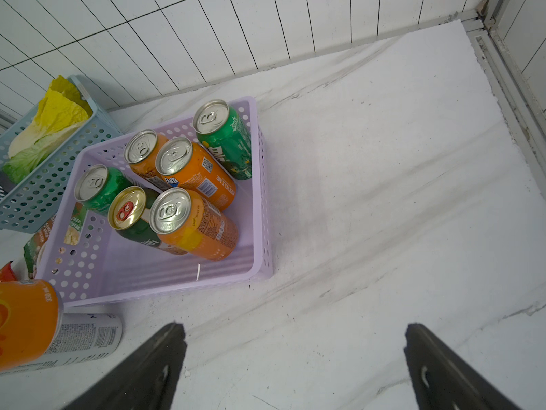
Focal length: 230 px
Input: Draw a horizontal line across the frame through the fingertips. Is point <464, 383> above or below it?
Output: below
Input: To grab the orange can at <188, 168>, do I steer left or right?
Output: left
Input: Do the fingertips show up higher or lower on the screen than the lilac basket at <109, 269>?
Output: lower
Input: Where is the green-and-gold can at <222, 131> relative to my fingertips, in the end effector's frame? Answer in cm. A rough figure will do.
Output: left by 10 / up by 3 / forward by 25
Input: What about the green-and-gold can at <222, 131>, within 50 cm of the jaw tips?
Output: yes
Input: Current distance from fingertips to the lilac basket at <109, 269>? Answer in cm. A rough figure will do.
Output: 45
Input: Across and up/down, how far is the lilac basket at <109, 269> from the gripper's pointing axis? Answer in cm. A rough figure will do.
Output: left by 33 / down by 18
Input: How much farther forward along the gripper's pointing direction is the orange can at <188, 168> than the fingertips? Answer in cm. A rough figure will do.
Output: 21
